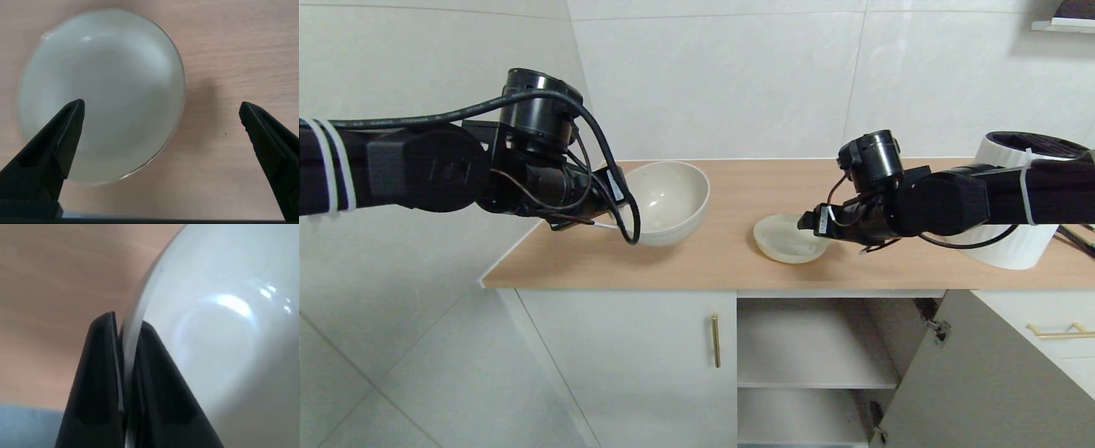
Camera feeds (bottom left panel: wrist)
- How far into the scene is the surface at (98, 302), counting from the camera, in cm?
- 27.5 centimetres.
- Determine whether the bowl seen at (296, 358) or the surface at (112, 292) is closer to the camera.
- The bowl seen at (296, 358).
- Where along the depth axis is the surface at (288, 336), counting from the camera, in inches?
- 7.9 inches.
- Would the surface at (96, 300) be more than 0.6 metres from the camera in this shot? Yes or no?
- No.
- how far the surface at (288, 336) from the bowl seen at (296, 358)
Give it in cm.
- 1.4 centimetres.
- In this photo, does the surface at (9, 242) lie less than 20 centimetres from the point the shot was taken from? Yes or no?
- No.
